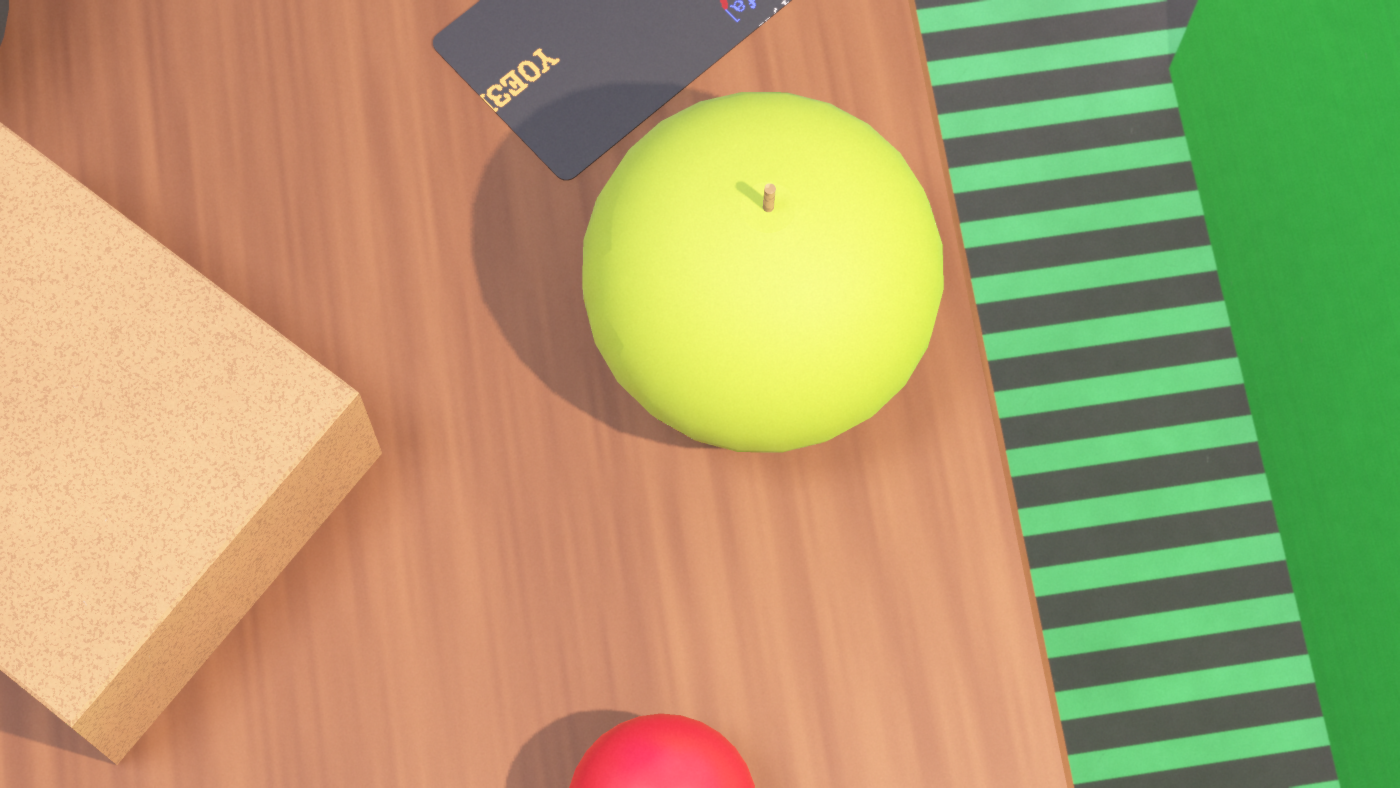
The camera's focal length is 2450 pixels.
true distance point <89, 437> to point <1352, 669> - 87.7 cm.
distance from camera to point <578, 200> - 61.9 cm.
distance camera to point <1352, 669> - 127.3 cm.
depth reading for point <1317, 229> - 122.8 cm.
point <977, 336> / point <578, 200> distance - 10.6 cm.
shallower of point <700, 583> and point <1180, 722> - Point <700, 583>.
